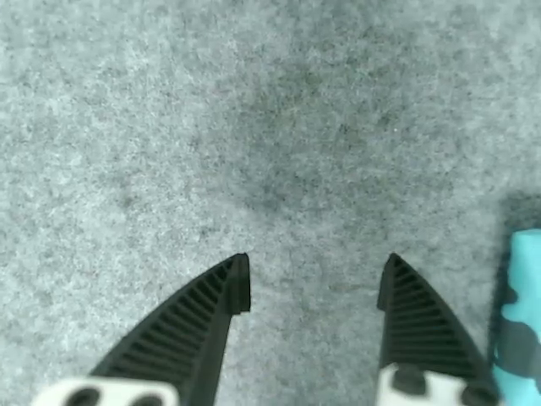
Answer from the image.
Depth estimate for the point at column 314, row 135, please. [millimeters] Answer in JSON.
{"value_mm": 142}
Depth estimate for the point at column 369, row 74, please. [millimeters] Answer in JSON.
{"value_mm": 137}
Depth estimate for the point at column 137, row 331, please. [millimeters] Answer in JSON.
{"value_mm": 89}
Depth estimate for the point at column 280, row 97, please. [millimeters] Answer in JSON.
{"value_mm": 139}
